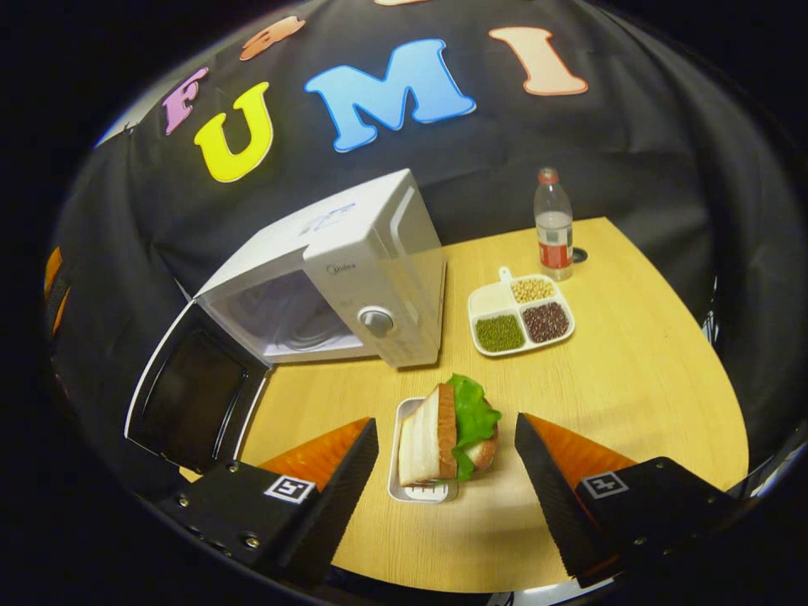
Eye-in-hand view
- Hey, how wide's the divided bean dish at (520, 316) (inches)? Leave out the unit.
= 6.2
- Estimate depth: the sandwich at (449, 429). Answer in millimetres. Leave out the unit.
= 207
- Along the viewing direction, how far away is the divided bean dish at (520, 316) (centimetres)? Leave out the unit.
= 39.0
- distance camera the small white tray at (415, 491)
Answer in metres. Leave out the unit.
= 0.240
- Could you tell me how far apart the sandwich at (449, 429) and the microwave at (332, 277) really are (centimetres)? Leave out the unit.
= 20.3
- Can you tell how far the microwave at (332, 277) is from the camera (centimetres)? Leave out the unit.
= 26.4
